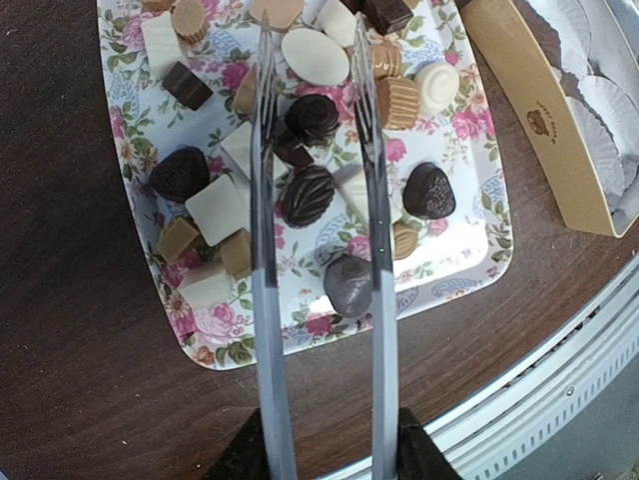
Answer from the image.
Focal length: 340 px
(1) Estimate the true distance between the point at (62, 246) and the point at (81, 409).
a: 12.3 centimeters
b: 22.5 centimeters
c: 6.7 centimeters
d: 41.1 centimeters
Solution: a
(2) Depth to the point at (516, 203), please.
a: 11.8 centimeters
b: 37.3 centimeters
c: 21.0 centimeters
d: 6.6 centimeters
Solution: c
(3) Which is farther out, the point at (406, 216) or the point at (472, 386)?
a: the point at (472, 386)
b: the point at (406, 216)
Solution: a
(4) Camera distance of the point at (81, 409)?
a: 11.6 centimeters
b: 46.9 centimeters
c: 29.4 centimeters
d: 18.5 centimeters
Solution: d
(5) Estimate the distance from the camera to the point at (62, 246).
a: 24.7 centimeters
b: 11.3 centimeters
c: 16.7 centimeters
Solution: c
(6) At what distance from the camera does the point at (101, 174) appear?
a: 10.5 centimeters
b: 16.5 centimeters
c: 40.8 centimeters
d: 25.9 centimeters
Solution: b
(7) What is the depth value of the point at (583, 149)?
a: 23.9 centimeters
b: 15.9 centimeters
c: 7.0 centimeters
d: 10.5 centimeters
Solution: b
